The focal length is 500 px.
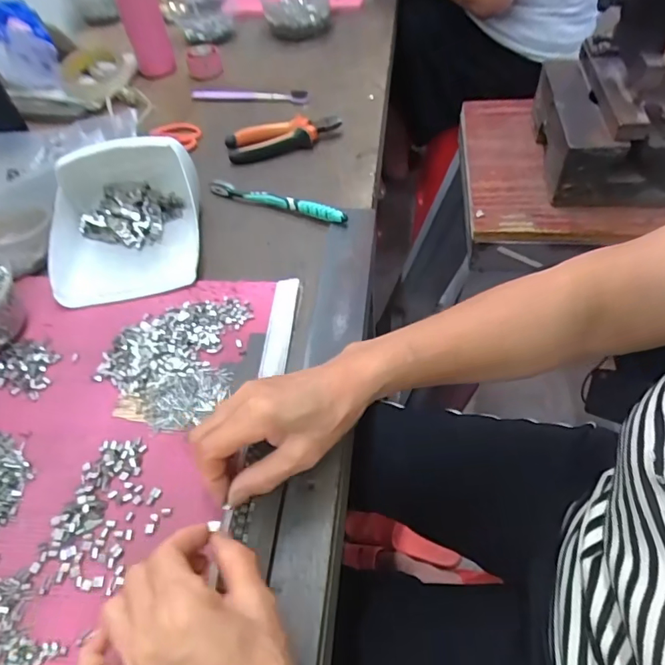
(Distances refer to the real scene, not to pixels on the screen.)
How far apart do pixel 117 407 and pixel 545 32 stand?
1119 mm

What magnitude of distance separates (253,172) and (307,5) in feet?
1.430

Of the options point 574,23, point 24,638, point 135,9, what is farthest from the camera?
point 574,23

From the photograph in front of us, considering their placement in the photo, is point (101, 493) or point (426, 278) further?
point (426, 278)

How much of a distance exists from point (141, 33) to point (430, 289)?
2.359 feet

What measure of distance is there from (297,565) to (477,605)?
28.2 centimetres

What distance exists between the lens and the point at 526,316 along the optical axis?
370 millimetres

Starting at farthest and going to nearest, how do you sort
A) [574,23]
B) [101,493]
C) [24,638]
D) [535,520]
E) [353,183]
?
[574,23], [353,183], [535,520], [101,493], [24,638]

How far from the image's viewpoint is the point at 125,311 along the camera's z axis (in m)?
0.497

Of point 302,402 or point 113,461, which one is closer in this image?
point 302,402

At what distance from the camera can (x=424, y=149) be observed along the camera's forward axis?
1441 mm

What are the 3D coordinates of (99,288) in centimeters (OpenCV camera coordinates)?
(-23.9, -4.5, 51.4)

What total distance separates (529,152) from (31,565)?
70.0cm

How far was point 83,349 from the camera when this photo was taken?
47.2 centimetres

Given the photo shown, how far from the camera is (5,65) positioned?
0.746 metres

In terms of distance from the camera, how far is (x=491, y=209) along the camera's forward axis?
0.610m

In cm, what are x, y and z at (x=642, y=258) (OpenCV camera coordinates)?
(21.6, -5.2, 34.8)

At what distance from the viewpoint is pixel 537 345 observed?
381 millimetres

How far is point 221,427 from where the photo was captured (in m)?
0.325

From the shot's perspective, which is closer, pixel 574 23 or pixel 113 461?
pixel 113 461

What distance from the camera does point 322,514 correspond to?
1.218ft

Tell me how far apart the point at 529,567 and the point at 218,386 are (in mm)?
373

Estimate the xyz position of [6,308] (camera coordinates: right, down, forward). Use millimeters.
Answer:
(-296, -22, 455)
